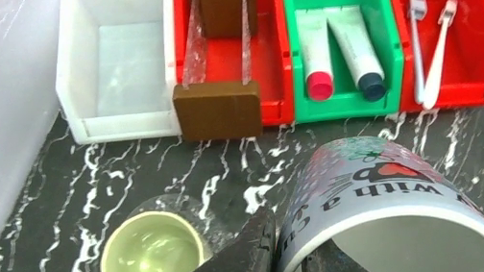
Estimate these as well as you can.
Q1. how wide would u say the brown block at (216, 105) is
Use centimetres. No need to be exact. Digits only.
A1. 8

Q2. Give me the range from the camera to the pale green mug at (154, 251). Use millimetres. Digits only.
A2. 432

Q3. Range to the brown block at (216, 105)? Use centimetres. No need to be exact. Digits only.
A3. 38

